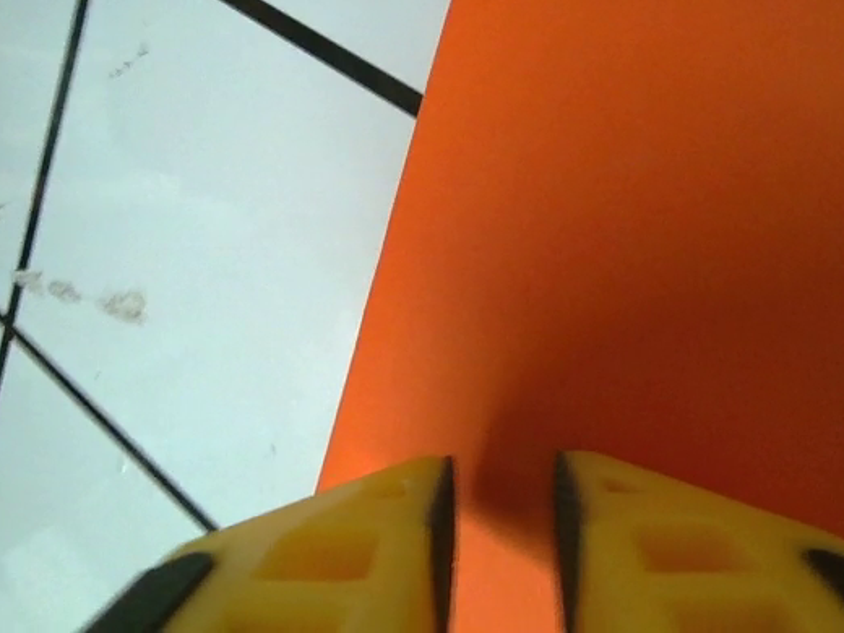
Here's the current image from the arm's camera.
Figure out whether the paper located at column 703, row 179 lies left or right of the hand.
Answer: Right
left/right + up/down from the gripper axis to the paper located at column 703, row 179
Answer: Right by 0.025 m / up by 0.044 m
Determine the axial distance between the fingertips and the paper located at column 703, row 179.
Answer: 0.009 m
